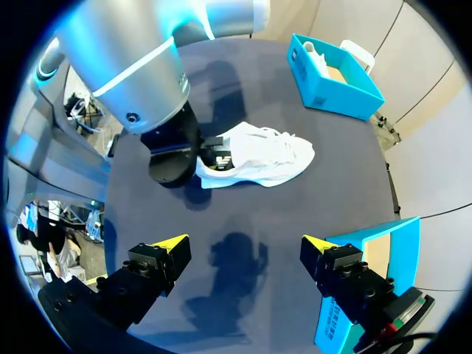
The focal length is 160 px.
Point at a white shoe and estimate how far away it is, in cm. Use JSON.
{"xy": [268, 158], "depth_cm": 29.0}
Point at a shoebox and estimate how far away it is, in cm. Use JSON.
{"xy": [349, 94], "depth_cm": 35.2}
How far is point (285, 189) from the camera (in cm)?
37.2
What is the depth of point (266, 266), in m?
0.320
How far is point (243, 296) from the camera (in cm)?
29.5
